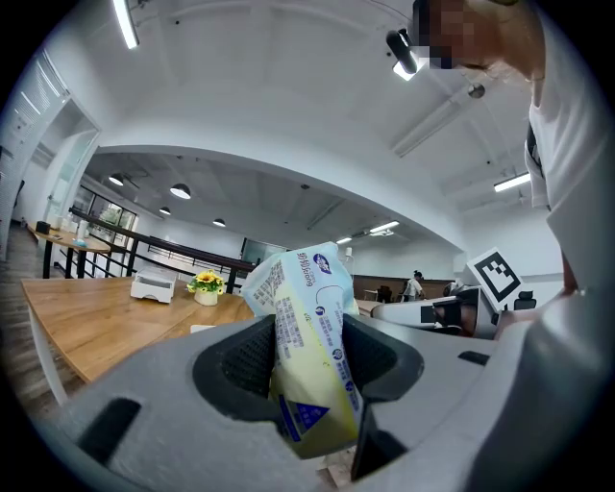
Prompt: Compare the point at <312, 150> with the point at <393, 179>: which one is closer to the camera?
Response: point at <312, 150>

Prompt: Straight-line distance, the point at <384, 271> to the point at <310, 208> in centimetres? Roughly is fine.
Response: 391

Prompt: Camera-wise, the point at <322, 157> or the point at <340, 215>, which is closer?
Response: point at <322, 157>

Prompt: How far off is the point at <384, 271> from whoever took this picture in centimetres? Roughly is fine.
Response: 539

